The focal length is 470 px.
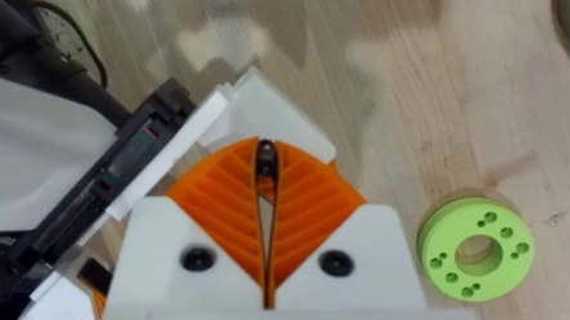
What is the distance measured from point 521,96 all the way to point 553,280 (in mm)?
171

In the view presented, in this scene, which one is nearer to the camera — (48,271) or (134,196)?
(134,196)

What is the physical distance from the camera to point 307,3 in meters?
0.355

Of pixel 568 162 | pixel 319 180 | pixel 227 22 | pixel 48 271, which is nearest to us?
pixel 319 180

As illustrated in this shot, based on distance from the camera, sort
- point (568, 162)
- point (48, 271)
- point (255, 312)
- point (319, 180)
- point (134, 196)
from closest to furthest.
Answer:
1. point (255, 312)
2. point (319, 180)
3. point (134, 196)
4. point (48, 271)
5. point (568, 162)

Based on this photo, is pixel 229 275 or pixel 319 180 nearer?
pixel 229 275

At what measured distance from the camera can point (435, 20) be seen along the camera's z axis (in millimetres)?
361

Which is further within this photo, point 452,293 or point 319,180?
point 452,293

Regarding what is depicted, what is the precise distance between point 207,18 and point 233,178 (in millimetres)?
239

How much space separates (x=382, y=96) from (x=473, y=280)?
0.175m

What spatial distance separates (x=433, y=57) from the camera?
14.57 inches

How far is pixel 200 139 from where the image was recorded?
198mm

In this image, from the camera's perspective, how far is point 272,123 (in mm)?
206

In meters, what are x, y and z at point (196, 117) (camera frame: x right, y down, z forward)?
(-0.036, -0.017, 0.190)

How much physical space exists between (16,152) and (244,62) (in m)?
0.233

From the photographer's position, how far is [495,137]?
392 mm

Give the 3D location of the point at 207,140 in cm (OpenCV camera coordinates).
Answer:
(-3.3, -0.8, 19.9)

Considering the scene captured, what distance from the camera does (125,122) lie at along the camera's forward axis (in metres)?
0.214

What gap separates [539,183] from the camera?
405mm

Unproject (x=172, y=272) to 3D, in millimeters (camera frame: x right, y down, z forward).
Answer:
(-28, 28, 116)

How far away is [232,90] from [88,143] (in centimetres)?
6.2

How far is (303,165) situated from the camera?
16.2cm

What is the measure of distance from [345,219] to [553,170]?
331 millimetres
